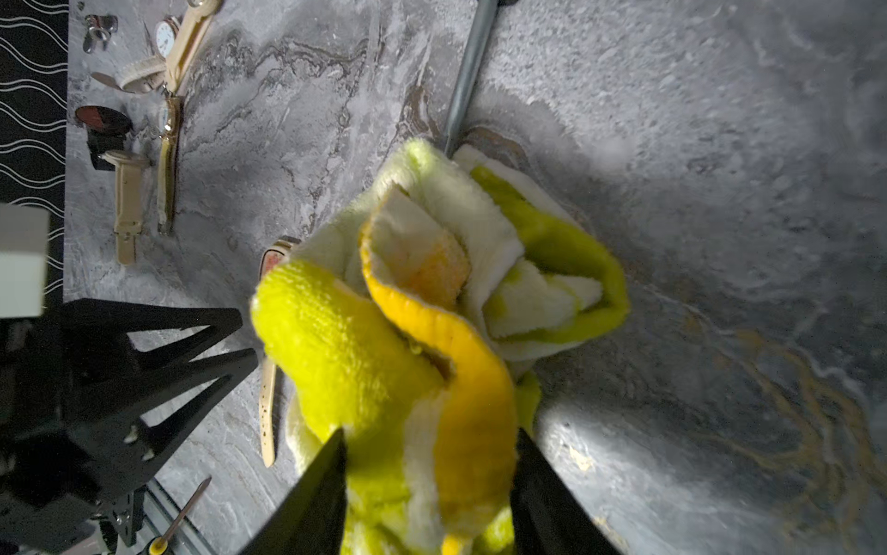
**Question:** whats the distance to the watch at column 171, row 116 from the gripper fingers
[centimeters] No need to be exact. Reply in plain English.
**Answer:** The gap between the jaw tips and the watch at column 171, row 116 is about 34 cm.

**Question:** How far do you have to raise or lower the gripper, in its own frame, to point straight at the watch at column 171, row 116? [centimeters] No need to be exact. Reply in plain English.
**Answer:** For the arm to point straight at the watch at column 171, row 116, its up/down shift in the gripper's frame is 8 cm up.

